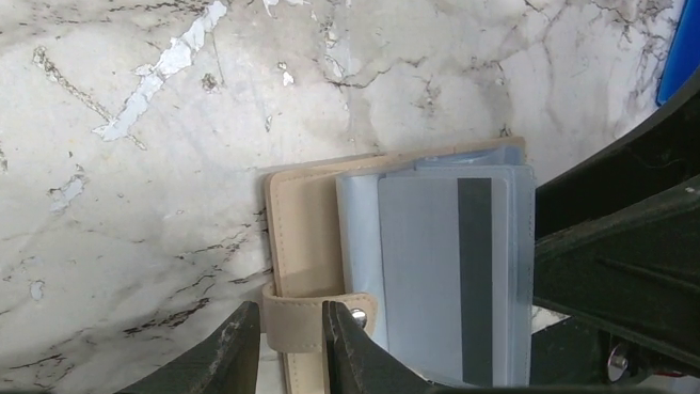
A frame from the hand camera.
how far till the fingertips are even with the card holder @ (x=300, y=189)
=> Around 2.0 in to go.
